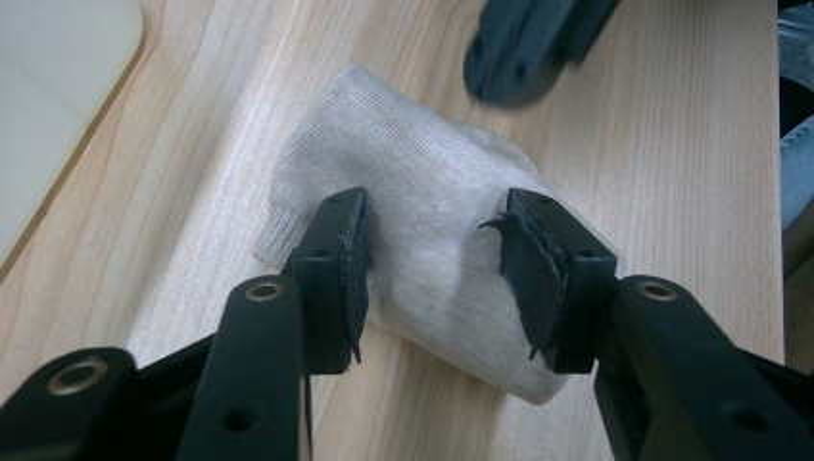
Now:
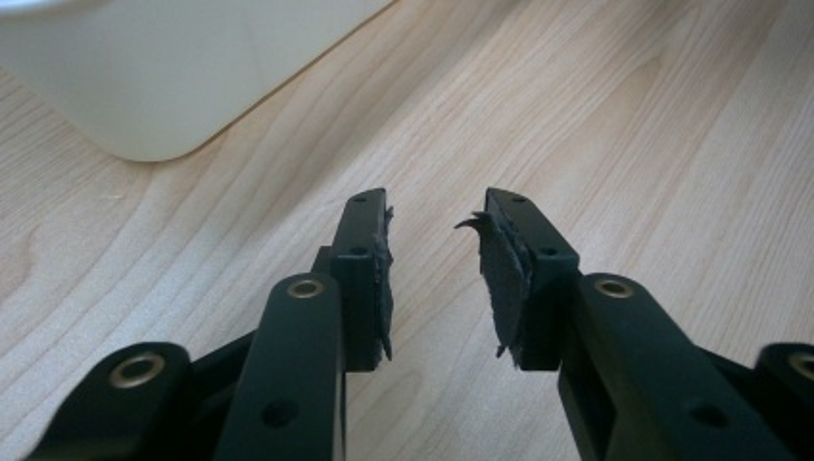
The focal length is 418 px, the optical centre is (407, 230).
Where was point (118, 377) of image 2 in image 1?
on the gripper
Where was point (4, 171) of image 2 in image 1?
out of view
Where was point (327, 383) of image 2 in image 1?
on the gripper
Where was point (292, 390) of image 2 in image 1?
on the gripper
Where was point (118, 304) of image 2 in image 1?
out of view
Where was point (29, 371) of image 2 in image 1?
out of view
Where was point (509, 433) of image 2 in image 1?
out of view
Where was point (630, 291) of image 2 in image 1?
on the gripper
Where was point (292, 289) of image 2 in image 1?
on the gripper
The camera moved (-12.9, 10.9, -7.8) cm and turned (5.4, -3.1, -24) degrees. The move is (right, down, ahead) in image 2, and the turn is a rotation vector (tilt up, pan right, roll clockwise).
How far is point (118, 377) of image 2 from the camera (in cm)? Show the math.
In image 1: it moves with the camera, so can't triangulate
Estimated depth ≈ 5.7 cm
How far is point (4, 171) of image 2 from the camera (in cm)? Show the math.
In image 1: out of view, so can't triangulate
Estimated depth ≈ 14.7 cm
